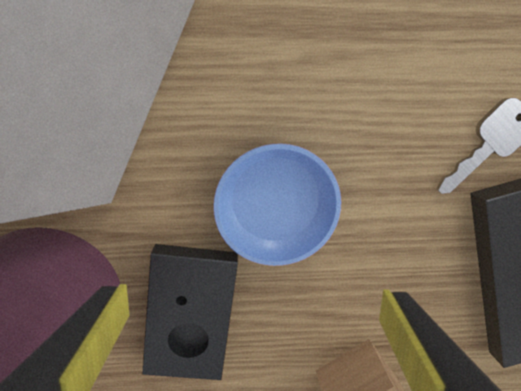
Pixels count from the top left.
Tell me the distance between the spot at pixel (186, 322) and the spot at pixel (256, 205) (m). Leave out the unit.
0.065
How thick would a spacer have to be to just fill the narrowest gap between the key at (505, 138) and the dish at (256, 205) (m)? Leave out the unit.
0.049
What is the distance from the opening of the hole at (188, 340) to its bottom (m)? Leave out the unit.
0.006
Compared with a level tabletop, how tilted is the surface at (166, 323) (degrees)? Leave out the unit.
0
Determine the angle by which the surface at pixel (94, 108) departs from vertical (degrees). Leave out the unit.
23
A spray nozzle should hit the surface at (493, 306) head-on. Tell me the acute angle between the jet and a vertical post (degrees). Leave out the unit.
89
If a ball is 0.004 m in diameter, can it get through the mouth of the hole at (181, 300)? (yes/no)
Yes
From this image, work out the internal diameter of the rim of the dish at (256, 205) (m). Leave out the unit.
0.052
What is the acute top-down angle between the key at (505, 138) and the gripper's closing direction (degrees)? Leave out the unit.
49
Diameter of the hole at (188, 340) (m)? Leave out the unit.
0.020
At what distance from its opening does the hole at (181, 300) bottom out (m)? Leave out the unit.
0.006
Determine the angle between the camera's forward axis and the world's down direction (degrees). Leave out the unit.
17
